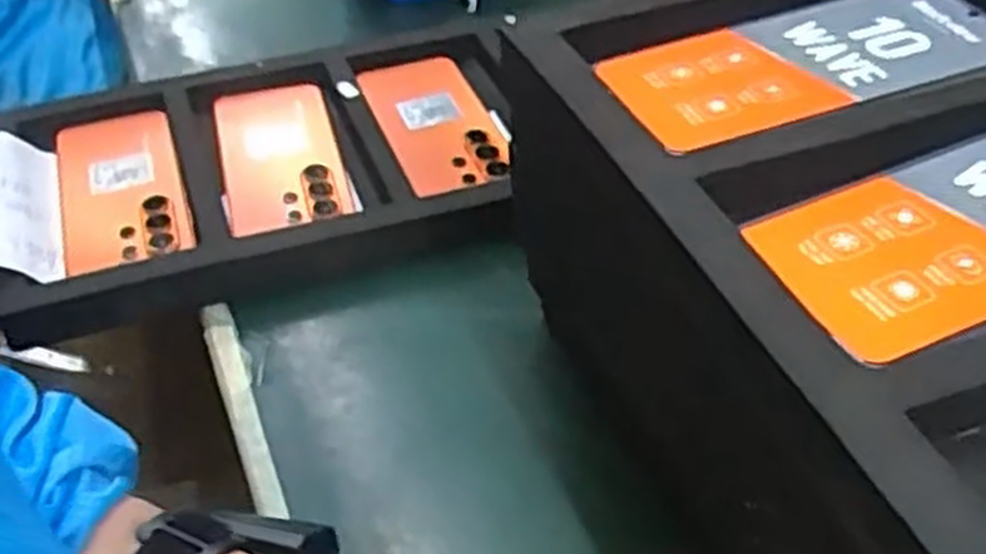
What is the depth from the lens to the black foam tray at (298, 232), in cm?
64.9
